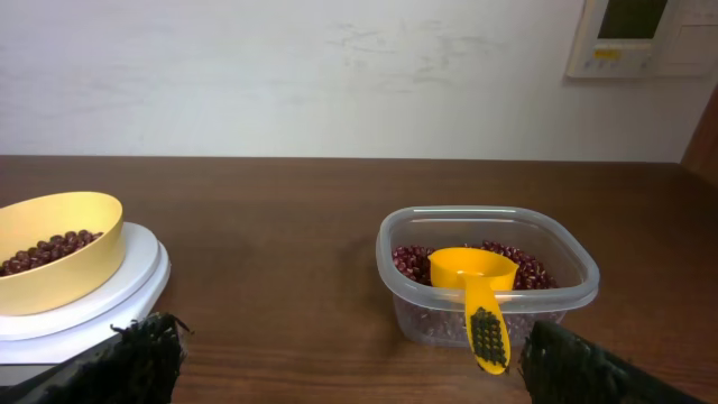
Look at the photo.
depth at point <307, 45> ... 53.9 centimetres
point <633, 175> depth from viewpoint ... 58.0 centimetres
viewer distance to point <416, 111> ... 59.0 centimetres
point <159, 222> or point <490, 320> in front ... point <490, 320>
